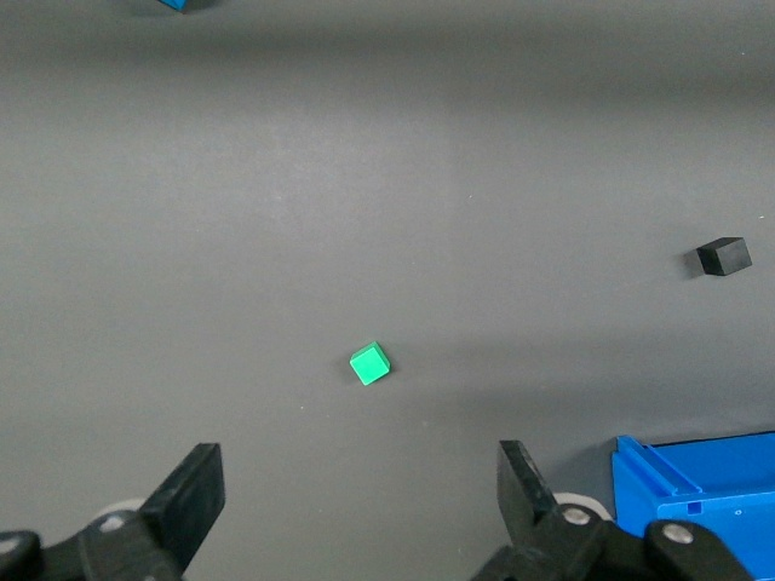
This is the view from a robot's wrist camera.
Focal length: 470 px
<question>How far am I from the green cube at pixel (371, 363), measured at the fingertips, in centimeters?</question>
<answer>40.5 cm</answer>
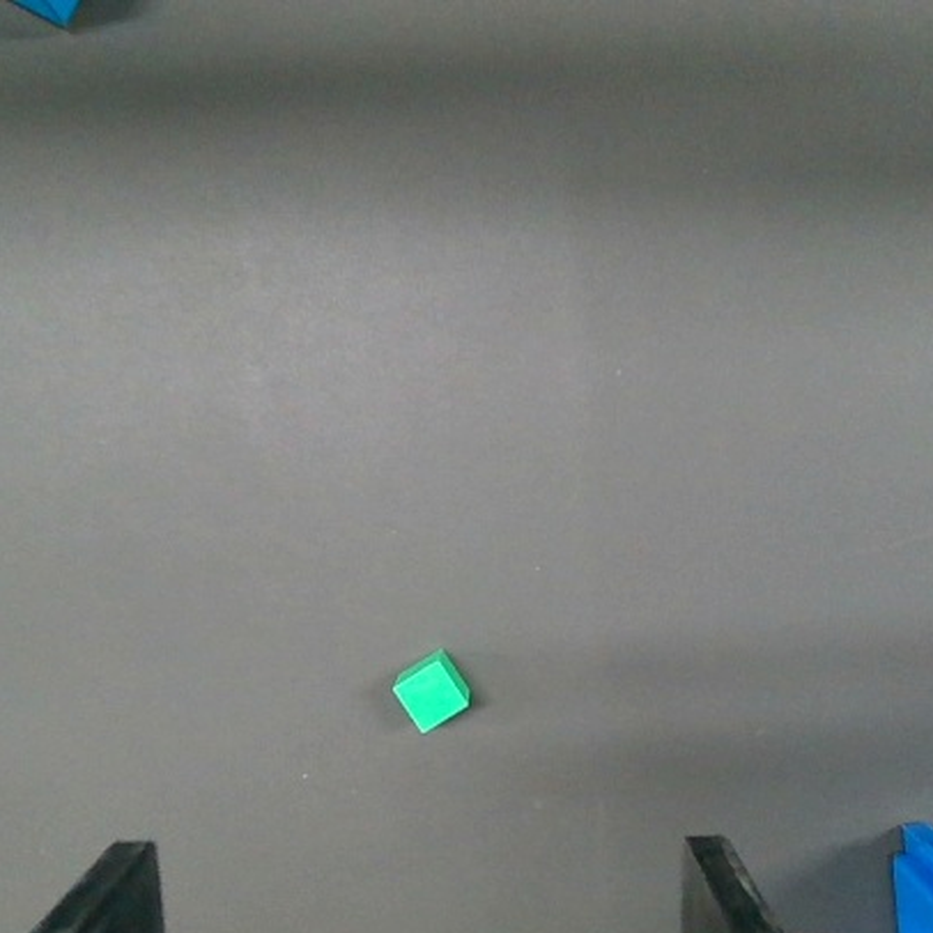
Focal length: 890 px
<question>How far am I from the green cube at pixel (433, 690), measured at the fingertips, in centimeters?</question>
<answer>40.6 cm</answer>
